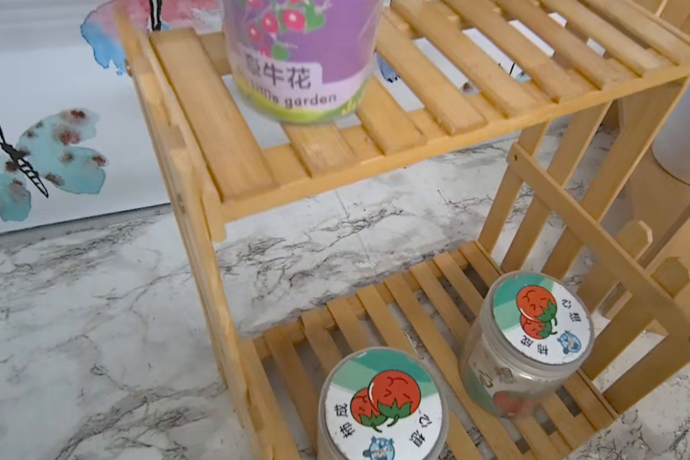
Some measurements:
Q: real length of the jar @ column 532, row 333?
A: About 4.5 inches.
